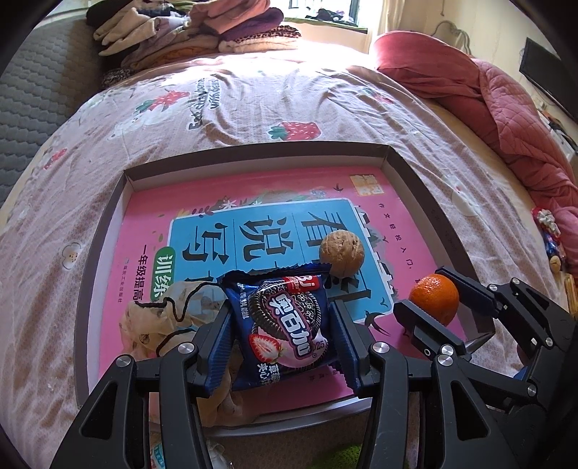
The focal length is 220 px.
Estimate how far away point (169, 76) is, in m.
0.423
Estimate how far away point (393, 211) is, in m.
0.199
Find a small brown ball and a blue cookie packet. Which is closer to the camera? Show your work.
Small brown ball: at (342, 248), depth ≈ 14.6 cm
Blue cookie packet: at (280, 306), depth ≈ 10.8 cm
Comparison: 10.8 < 14.6
Closer to the camera: blue cookie packet
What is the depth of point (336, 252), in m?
0.146
